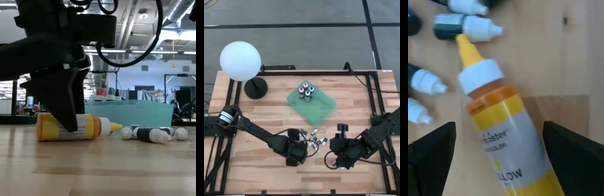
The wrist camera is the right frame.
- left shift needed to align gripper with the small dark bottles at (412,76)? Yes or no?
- yes
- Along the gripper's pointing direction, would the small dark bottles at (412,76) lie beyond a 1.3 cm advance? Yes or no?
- yes
